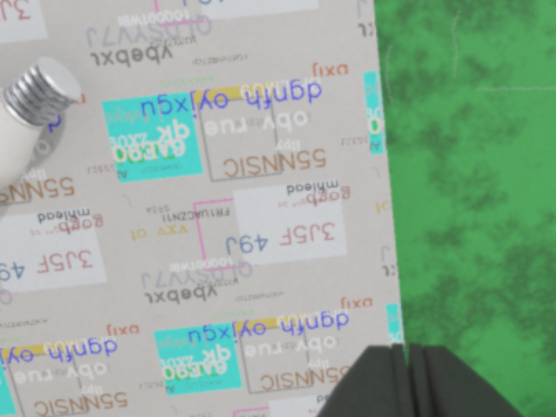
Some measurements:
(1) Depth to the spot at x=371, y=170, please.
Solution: 18.5 cm.
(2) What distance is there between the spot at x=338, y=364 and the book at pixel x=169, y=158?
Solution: 8.6 cm.
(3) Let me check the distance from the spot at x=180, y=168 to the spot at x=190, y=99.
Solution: 2.1 cm.
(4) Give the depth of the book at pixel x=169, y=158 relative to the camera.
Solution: 18.8 cm.
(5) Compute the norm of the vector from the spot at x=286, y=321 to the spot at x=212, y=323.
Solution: 2.3 cm.
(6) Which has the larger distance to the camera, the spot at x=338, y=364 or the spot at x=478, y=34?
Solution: The spot at x=338, y=364.
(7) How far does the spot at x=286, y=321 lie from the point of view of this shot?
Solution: 20.5 cm.
